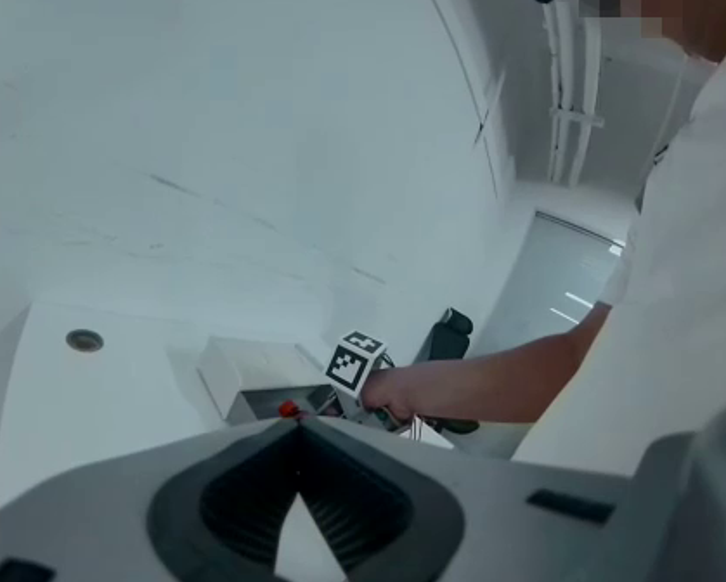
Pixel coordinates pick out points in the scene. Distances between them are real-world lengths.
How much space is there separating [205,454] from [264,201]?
0.57 meters

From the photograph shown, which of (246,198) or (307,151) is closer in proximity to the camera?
(246,198)

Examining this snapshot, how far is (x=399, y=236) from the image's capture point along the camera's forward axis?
1005mm

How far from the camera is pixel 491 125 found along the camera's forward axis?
4.096 feet

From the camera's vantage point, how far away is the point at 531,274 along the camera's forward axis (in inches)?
75.89

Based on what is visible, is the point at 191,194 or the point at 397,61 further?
the point at 397,61

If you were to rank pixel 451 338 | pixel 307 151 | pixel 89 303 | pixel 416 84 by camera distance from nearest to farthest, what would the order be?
pixel 89 303, pixel 307 151, pixel 416 84, pixel 451 338

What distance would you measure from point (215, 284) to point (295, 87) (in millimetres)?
482

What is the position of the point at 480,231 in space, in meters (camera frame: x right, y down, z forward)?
(0.787, -0.388, 1.721)

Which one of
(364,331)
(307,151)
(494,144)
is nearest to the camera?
(307,151)

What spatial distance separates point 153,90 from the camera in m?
0.28

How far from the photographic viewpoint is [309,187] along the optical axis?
2.017 feet

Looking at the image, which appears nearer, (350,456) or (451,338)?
(350,456)

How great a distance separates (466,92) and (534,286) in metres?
1.49

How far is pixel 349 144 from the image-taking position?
0.65m

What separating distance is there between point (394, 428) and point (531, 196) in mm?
2278

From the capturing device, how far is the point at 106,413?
19.2 cm

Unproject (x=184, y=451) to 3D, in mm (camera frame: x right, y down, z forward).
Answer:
(-55, 54, 64)

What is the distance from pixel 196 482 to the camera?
51 mm

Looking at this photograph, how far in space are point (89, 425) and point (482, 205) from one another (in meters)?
1.85

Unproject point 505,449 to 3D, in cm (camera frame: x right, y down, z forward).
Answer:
(110.4, 114.4, 174.4)

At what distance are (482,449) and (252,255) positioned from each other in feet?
6.99

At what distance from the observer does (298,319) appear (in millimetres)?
795
